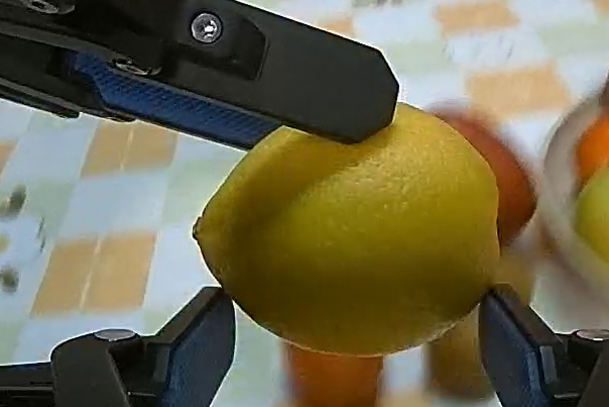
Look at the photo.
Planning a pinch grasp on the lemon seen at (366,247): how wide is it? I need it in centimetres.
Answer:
The lemon seen at (366,247) measures 5.6 centimetres across.
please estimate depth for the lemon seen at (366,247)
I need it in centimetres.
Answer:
The distance from the camera to the lemon seen at (366,247) is 13.0 centimetres.
